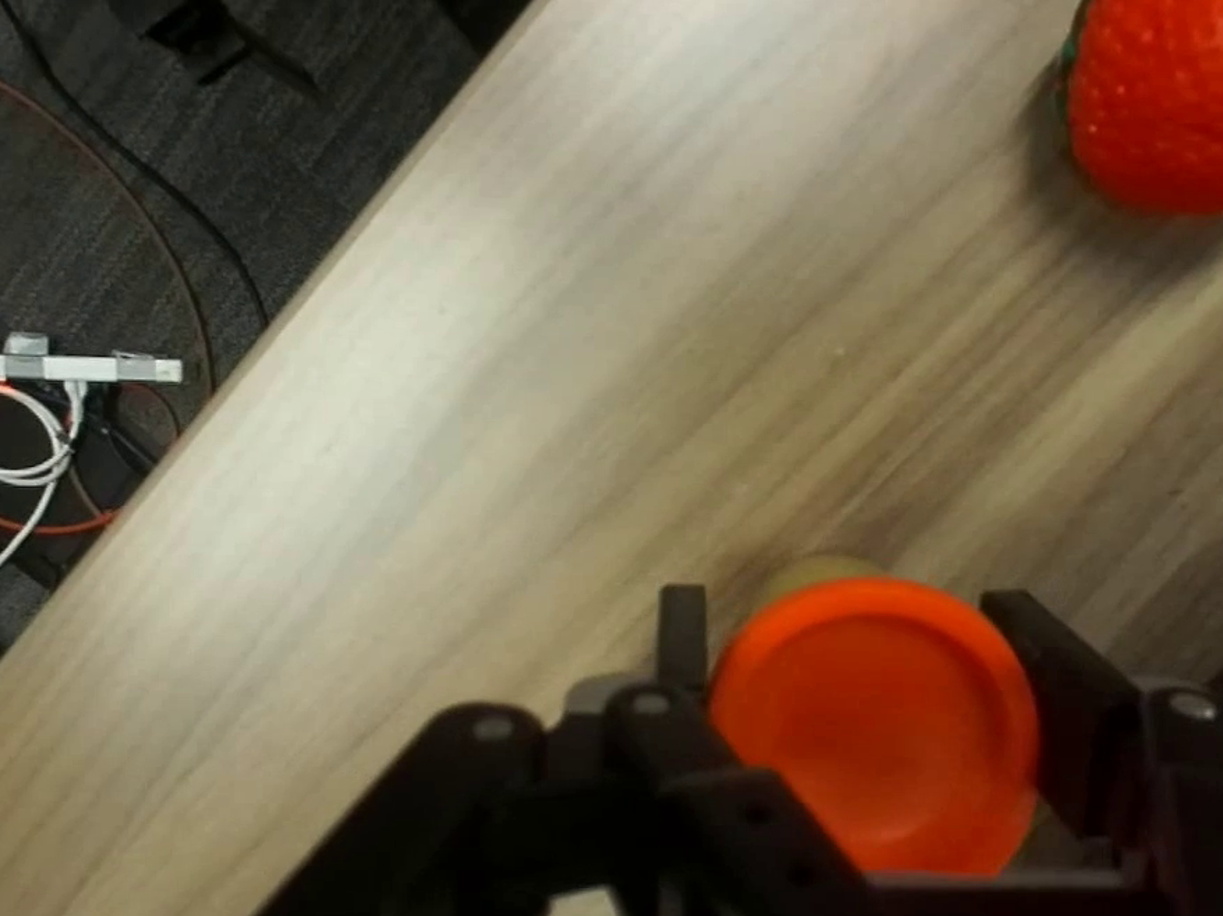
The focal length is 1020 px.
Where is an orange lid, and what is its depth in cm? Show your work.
Location: (872, 699)
Edges: (771, 603), (1024, 835)
Apparent size = √((1024 − 771)² + (835 − 603)²) = 343 px
True size ≈ 4.9 cm
Distance = focal length × true size ÷ apparent size = 1020 × 4.9 ÷ 343 = 14.6 cm
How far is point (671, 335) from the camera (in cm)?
19.2
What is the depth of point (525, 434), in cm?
19.6
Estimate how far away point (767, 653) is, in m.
0.150
